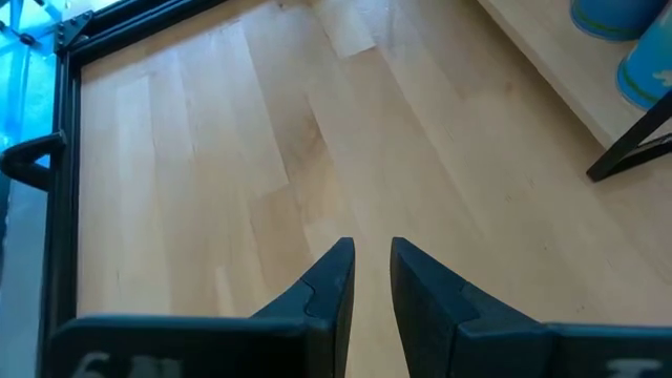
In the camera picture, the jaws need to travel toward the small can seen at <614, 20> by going up.
